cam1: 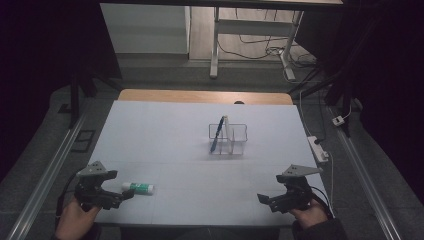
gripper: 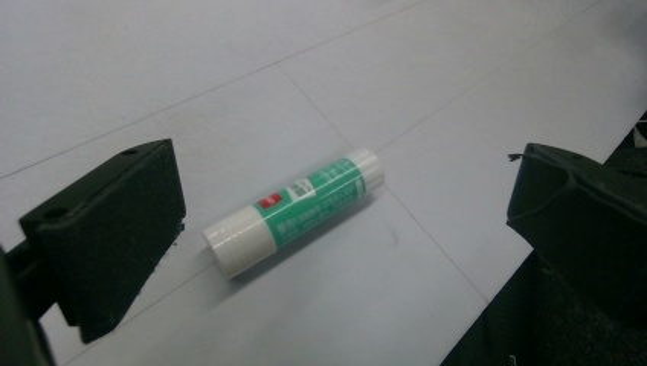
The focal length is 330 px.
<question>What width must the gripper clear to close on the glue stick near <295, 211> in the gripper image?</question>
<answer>0.025 meters</answer>
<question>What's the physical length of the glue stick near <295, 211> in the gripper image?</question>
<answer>0.095 meters</answer>
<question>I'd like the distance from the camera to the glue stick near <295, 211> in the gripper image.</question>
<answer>0.157 meters</answer>
